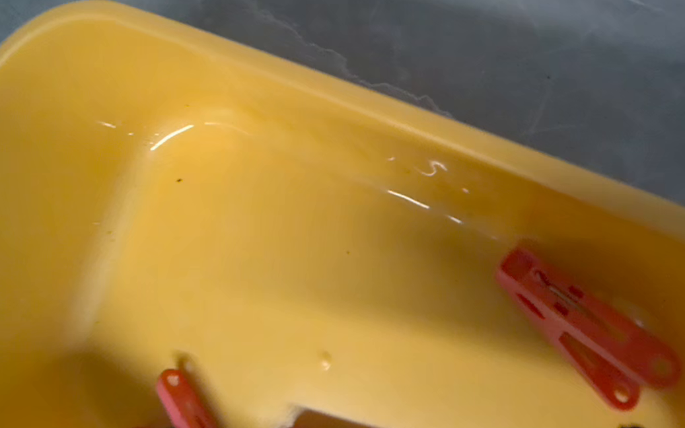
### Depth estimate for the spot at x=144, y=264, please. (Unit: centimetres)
About 20.1 cm.

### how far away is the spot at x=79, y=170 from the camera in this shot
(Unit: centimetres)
About 18.2 cm.

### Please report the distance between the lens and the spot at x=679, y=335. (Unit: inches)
About 4.7 in.

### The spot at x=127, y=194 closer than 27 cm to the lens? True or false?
True.

